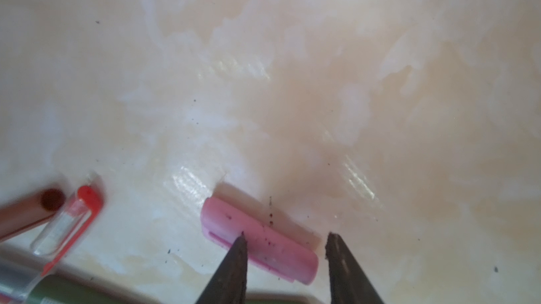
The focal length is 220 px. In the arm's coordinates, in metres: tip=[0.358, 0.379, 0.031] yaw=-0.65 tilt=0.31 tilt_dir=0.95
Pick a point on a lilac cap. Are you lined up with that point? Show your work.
Lilac cap: at (258, 241)
Spot straight below the gripper: (284, 225)
Error right in the image ≈ -0.013 m
Error up in the image ≈ -0.003 m
Image right, in the arm's axes = (cos(yaw), sin(yaw)) = (cos(-0.65), sin(-0.65)) = (0.796, -0.605)
Image up, in the arm's axes = (-sin(yaw), cos(yaw)) = (0.605, 0.796)
Move = error right × image right + error up × image up = -0.013 × (0.796, -0.605) + (-0.003) × (0.605, 0.796) = (-0.012, 0.005) m
New position = tip + move = (0.358, 0.379) + (-0.012, 0.005) = (0.346, 0.384) m
Distance to move = √((-0.012)² + 0.005²) = 0.013 m
Lined up (within 0.02 m)? 0.013 < 0.02, so yes
